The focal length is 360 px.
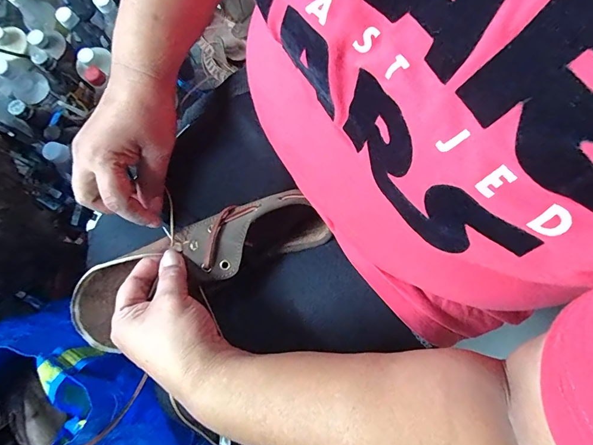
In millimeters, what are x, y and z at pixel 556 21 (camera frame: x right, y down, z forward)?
(84, -65, 113)

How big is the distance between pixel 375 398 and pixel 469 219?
0.111 meters

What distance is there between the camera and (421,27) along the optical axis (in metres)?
0.145

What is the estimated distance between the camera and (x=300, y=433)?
0.205m

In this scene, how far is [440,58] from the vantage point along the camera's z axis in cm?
14.3

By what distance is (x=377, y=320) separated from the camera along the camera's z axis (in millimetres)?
316

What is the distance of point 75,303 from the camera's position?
0.329 metres

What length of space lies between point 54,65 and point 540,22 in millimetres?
810

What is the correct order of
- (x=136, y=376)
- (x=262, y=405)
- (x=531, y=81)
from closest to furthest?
(x=531, y=81) → (x=262, y=405) → (x=136, y=376)

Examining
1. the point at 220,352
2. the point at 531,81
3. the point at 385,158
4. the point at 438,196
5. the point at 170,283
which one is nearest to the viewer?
the point at 531,81

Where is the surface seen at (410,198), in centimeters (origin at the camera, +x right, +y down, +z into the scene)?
(5.6, -1.2, 17.4)

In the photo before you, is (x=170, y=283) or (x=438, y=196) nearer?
(x=438, y=196)

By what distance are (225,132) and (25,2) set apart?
2.210 feet

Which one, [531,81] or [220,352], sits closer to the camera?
[531,81]

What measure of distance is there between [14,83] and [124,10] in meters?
0.613

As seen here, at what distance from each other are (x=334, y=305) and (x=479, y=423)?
165mm

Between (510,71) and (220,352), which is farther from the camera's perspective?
(220,352)

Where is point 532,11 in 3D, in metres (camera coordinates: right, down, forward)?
(0.079, -0.071, 0.117)

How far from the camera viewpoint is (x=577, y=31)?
10.9cm

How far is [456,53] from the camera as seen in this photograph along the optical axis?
5.47 inches

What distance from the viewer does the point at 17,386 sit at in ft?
1.962

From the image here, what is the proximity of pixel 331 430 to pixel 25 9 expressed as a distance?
92.2 centimetres

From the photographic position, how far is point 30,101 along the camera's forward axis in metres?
0.745
